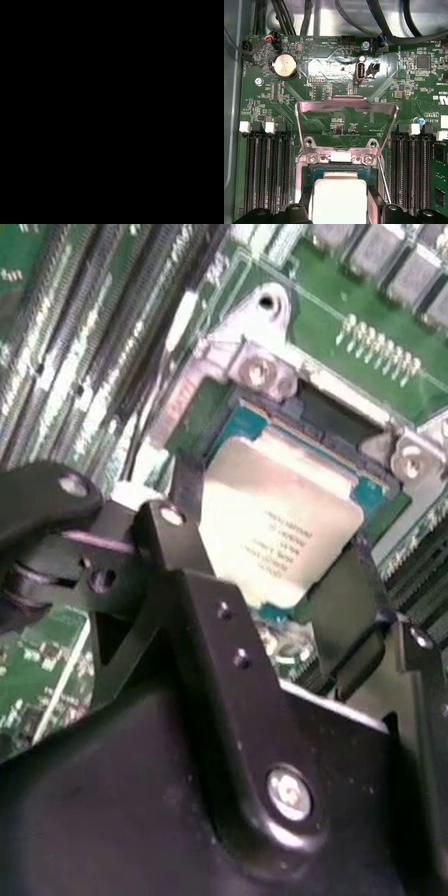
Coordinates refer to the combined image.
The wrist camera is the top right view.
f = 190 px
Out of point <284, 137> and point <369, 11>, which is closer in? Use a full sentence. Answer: Of point <284, 137> and point <369, 11>, the one in front from the camera's view is point <284, 137>.
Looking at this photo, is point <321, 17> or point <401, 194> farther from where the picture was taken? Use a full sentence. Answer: Given point <321, 17> and point <401, 194>, the farther one from the lens is point <321, 17>.
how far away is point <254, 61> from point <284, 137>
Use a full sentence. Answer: Point <284, 137> and point <254, 61> sit about 75mm from each other.
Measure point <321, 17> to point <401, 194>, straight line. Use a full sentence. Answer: A straight line from point <321, 17> to point <401, 194> would be 181mm long.
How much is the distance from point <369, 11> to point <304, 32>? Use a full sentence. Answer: A straight line from point <369, 11> to point <304, 32> would be 68mm long.
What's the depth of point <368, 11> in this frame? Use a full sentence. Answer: The distance between the lens and point <368, 11> is 185mm.
